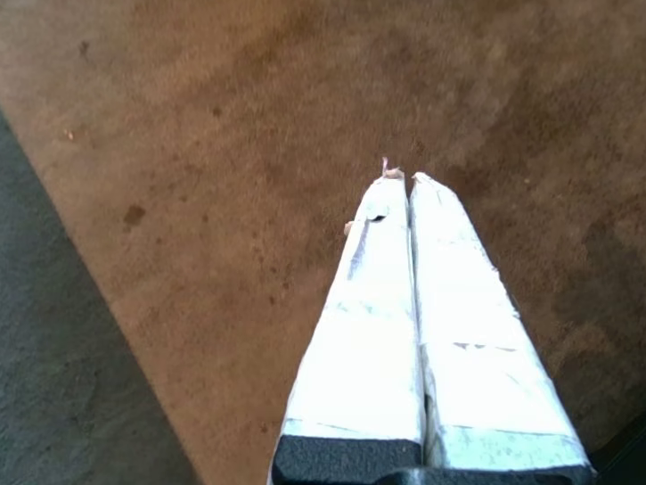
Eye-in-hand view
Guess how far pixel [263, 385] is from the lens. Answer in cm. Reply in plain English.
The distance between the lens and pixel [263, 385] is 59.3cm.

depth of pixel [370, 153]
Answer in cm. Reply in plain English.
The distance between the lens and pixel [370, 153] is 59.2cm.

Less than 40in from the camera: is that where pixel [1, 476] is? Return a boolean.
true

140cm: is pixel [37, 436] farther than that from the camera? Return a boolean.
false

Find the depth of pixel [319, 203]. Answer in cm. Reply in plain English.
Pixel [319, 203] sits 59.4cm from the camera.

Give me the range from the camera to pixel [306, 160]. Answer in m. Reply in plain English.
Pixel [306, 160] sits 0.596m from the camera.

